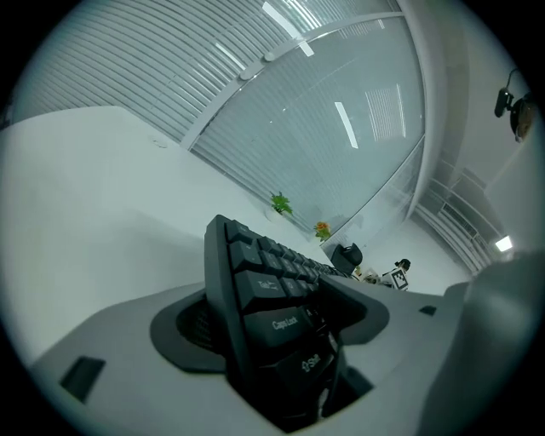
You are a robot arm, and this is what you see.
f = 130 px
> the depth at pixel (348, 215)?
It's about 88.8 centimeters away.
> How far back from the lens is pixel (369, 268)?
213.5 centimeters, roughly.
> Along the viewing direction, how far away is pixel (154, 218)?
Around 11.8 centimeters.
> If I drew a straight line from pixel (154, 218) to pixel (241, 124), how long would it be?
I get 36.4 centimeters.
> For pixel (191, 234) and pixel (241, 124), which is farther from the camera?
That's pixel (241, 124).
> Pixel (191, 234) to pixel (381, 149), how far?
Roughly 99.7 centimeters in a straight line.
